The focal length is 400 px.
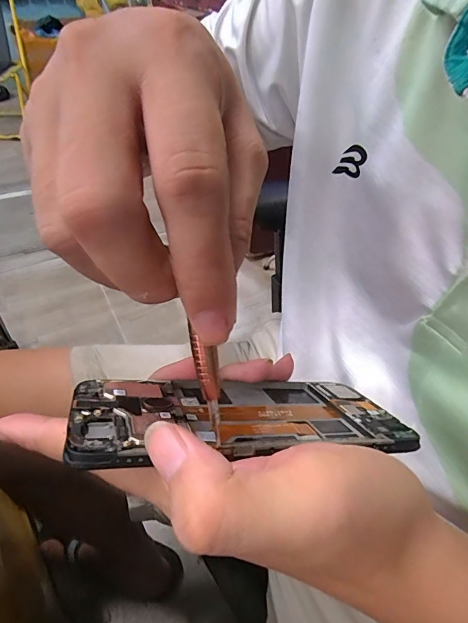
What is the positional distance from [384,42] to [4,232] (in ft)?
5.374

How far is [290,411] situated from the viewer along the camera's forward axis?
20.1 centimetres

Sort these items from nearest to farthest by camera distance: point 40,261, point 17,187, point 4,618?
point 4,618
point 40,261
point 17,187

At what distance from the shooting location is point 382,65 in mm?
234

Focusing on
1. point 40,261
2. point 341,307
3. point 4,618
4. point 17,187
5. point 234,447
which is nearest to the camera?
point 234,447

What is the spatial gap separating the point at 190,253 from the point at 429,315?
7.01 inches

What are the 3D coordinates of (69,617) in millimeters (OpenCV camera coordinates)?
(-271, 507, 666)

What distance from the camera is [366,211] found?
0.256 meters

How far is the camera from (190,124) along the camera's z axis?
112 millimetres

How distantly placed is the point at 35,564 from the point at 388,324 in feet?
2.438

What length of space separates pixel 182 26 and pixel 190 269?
74 mm

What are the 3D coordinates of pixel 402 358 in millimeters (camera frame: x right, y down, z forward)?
(113, 31, 271)

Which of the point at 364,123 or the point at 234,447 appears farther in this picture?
the point at 364,123

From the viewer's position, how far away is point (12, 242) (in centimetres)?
149.6

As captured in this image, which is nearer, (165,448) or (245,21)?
(165,448)

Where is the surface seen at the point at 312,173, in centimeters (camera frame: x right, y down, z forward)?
(5.4, -9.6, 28.0)

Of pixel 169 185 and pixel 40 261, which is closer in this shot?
pixel 169 185

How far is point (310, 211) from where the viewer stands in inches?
11.39

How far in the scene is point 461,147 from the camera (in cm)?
20.3

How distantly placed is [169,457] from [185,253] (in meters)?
0.062

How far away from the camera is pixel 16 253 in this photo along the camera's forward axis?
1453mm

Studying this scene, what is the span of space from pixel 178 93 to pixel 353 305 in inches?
8.28

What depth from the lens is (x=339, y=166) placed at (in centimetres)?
27.7
